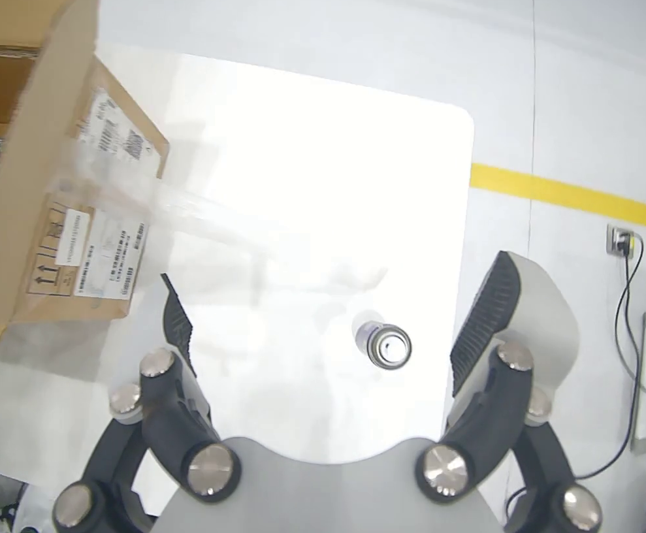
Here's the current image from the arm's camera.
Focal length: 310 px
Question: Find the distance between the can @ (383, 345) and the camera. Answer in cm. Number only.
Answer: 30.0

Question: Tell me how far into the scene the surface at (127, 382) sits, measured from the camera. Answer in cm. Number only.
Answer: 8.5

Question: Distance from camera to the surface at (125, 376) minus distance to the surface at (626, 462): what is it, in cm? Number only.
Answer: -84.1

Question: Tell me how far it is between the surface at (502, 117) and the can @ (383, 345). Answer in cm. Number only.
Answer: 123.5

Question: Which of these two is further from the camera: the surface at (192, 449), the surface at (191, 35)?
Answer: surface at (191, 35)

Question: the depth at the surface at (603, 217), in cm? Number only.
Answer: 109.6

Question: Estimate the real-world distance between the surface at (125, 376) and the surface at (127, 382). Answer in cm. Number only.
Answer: 0.2

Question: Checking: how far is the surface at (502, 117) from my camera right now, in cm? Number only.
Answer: 113.3

